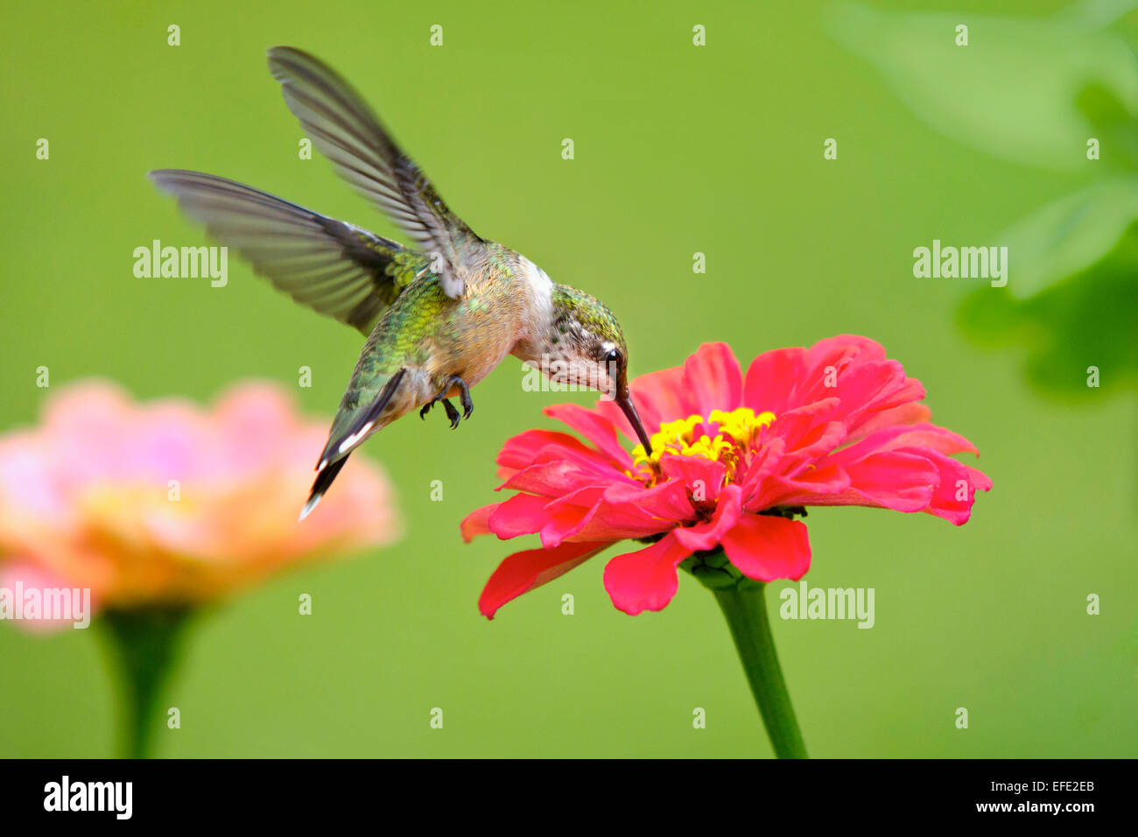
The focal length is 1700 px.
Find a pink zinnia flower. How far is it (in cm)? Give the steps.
Pixel: (721, 467)
Edges: (462, 531), (958, 435)
Span in the image = sqrt((958 - 462)**2 + (531 - 435)**2) = 505 px
Real span ~ 7.7 cm
Depth = focal length * real span / span in the image = 1700 * 7.7 / 505 = 25.9 cm
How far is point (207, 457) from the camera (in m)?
0.36
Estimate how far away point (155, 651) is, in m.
0.34
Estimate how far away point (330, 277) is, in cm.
33.0
